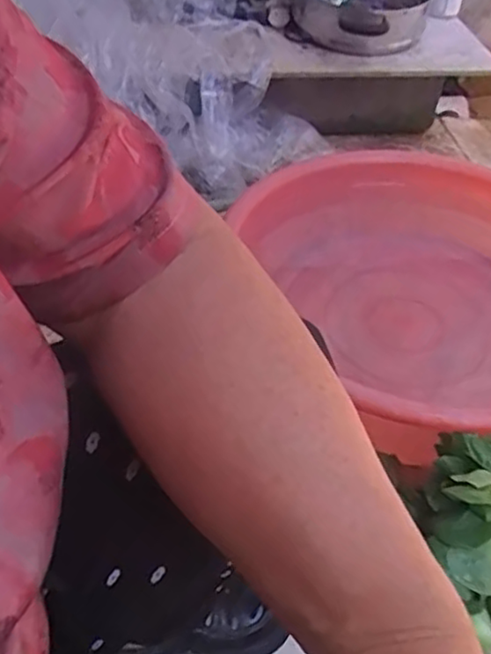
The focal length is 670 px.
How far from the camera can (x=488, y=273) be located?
999mm

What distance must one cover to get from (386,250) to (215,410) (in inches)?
34.55

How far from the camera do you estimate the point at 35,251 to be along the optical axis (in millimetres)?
249

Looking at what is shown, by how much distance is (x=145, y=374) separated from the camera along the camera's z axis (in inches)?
10.63

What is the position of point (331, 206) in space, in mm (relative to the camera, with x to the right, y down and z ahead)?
(144, -203, 1130)

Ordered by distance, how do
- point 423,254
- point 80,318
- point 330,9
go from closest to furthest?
point 80,318, point 423,254, point 330,9

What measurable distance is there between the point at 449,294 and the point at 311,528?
31.71 inches

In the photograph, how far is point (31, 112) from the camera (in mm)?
231

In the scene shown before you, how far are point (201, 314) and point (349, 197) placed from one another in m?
0.894

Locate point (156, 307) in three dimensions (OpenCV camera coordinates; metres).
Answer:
(-0.036, -0.008, 0.270)

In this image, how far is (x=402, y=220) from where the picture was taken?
42.49 inches

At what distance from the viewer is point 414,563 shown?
23.9 cm

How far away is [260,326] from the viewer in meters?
0.266

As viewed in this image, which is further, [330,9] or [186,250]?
[330,9]

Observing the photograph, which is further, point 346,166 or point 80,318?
point 346,166

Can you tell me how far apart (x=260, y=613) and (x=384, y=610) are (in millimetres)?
452

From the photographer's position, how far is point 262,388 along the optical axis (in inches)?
10.05

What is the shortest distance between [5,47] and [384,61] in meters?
1.171

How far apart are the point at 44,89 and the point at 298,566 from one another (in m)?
0.195

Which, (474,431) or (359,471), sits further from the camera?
(474,431)

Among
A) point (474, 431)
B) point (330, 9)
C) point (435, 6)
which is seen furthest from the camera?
point (435, 6)

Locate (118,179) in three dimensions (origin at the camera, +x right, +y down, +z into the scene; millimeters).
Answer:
(-50, -57, 263)

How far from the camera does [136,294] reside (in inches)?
10.74
